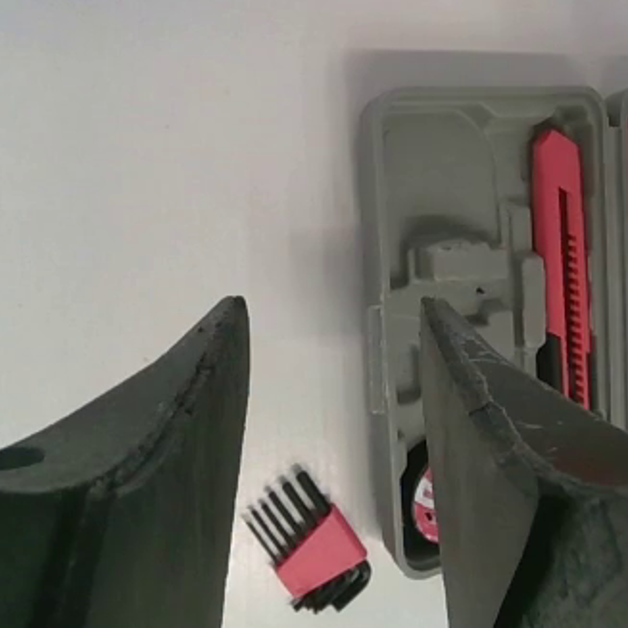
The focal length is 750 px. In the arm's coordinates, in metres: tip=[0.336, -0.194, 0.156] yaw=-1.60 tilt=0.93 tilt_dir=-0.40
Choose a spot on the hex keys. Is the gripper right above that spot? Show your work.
Hex keys: at (310, 542)
Spot straight below the gripper: (168, 267)
Gap right in the image ≈ 0.054 m
Gap up in the image ≈ -0.114 m
Image right, in the arm's axes = (cos(yaw), sin(yaw)) = (cos(-1.60), sin(-1.60)) = (-0.029, -1.000)
Image up, in the arm's axes = (-sin(yaw), cos(yaw)) = (1.000, -0.029)
Move = gap right × image right + gap up × image up = 0.054 × (-0.029, -1.000) + (-0.114) × (1.000, -0.029) = (-0.116, -0.051) m
New position = tip + move = (0.336, -0.194) + (-0.116, -0.051) = (0.220, -0.245) m
Length of the move = √((-0.116)² + (-0.051)²) = 0.127 m
Lined up (within 0.02 m)? 0.127 ≥ 0.02, so no
